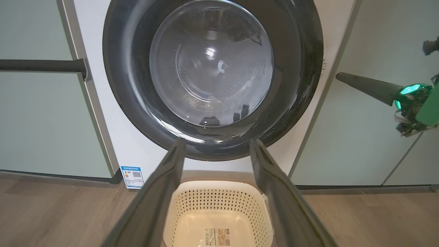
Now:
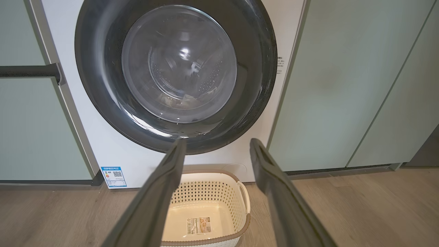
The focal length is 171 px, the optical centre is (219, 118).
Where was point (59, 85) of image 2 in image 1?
[85, 81]
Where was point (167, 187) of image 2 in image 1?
on the gripper
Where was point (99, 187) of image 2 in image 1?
[117, 186]
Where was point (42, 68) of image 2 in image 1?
[69, 63]
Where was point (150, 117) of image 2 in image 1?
[174, 119]
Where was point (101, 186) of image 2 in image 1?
[119, 185]
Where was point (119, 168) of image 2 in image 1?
[139, 168]
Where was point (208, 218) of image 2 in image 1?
[227, 230]
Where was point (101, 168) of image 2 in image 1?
[120, 167]
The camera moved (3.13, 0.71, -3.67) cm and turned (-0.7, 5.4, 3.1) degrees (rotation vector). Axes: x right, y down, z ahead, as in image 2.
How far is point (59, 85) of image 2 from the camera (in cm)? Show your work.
Same point in image 1: (85, 81)
Lens distortion: too large to triangulate
Estimated depth ≈ 41.4 cm
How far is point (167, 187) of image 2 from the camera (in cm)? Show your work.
Same point in image 1: it moves with the camera, so can't triangulate
Estimated depth ≈ 7.8 cm
